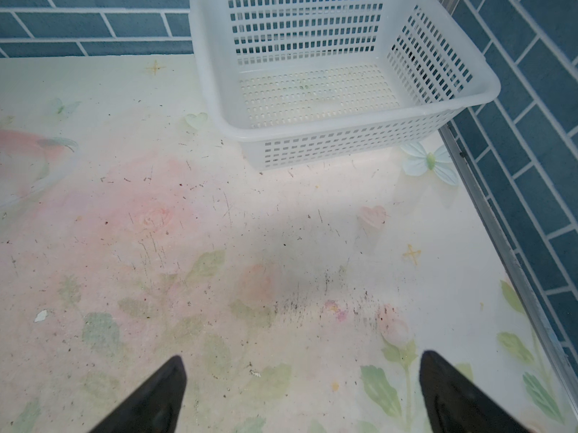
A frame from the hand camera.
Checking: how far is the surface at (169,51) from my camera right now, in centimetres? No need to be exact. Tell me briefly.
The surface at (169,51) has a depth from the camera of 48 centimetres.
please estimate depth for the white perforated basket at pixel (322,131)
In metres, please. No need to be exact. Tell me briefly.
Along the camera's viewing axis, the white perforated basket at pixel (322,131) is 0.25 metres out.
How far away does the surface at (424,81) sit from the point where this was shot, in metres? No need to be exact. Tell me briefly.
Seen from the camera, the surface at (424,81) lies at a depth of 0.39 metres.
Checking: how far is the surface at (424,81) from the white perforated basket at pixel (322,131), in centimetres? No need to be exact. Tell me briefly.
The surface at (424,81) and the white perforated basket at pixel (322,131) are 25 centimetres apart.
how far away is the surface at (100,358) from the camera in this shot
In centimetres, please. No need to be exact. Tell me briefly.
The z-distance from the camera to the surface at (100,358) is 25 centimetres.
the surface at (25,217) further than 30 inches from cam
No.
